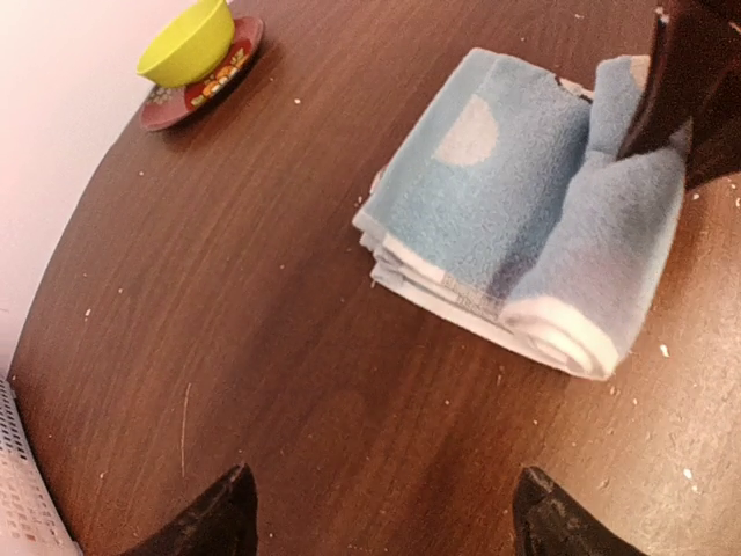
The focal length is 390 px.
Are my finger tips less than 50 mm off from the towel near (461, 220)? no
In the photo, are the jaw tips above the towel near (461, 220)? no
